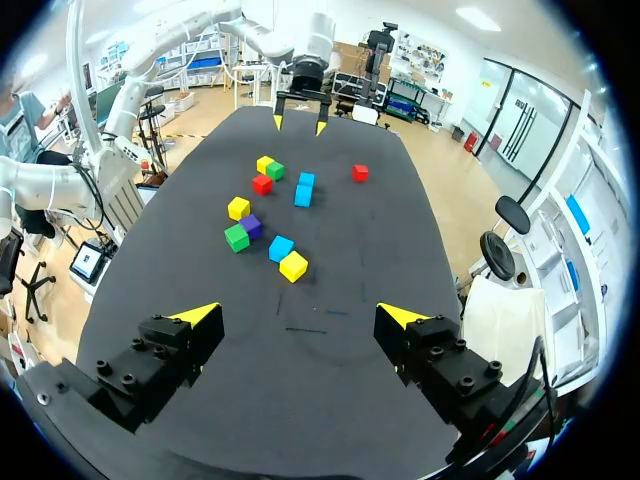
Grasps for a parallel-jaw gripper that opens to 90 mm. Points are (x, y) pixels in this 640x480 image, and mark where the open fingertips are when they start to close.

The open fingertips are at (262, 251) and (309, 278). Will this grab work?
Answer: Yes

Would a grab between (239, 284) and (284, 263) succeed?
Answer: No

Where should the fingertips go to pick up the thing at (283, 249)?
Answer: [[271, 270], [301, 251]]

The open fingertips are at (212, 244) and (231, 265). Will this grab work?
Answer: No

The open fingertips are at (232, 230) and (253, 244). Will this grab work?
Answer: Yes

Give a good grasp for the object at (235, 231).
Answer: [[224, 235], [240, 255]]

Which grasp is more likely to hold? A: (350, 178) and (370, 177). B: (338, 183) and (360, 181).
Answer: A

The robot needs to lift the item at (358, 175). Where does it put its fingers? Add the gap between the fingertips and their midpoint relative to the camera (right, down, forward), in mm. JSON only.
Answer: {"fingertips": [[349, 167], [368, 185]], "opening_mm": 80, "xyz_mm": [132, -142, 510]}

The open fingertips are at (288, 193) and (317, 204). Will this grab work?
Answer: Yes

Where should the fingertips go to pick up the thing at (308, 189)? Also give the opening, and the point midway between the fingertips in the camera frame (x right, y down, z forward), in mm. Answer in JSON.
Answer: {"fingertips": [[290, 197], [314, 201]], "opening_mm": 50, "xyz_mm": [-7, -68, 428]}

